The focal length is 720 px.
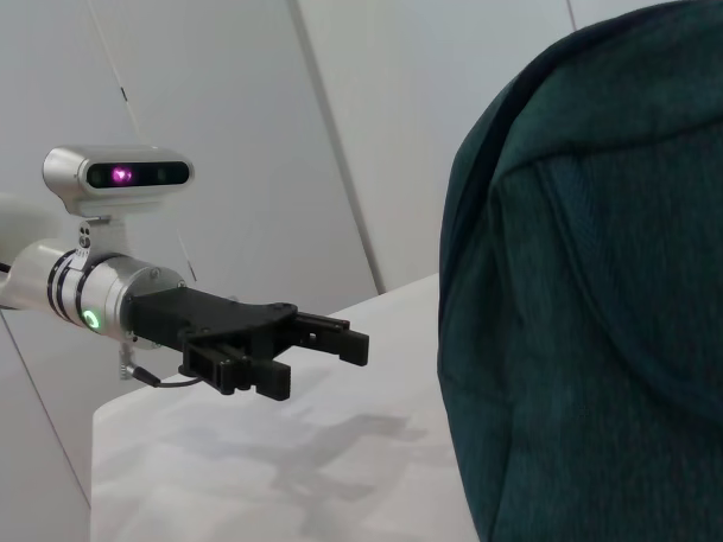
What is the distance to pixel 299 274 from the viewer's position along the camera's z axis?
1.451 meters

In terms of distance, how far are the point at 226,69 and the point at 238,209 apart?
0.259m

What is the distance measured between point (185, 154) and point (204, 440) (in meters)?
0.870

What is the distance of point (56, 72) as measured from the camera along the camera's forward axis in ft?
4.225

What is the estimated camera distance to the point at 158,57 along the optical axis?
1.312 metres

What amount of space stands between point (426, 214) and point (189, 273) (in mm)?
529

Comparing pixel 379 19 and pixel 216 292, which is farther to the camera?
pixel 216 292

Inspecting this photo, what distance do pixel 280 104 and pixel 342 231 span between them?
0.893ft

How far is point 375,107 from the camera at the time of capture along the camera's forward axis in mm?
1154

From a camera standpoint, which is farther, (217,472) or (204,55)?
(204,55)

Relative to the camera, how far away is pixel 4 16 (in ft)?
4.106

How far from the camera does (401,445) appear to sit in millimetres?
477

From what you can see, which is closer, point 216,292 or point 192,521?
point 192,521

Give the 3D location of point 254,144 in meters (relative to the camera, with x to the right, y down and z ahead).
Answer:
(-0.203, -0.242, 1.376)

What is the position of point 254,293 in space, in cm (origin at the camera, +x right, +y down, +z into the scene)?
(-21.4, 4.5, 144.4)

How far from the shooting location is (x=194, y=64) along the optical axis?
1.326 m

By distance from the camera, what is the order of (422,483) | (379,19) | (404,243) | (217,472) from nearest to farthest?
(422,483) < (217,472) < (379,19) < (404,243)

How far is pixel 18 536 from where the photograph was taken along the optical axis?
1.457m

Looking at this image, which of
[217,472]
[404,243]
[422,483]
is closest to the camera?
[422,483]

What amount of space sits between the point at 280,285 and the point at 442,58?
67.1cm

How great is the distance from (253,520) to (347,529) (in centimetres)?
7.4

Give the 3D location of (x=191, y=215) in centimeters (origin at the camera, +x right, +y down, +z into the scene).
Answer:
(-32.5, -10.7, 138.7)

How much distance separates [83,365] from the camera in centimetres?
141.0
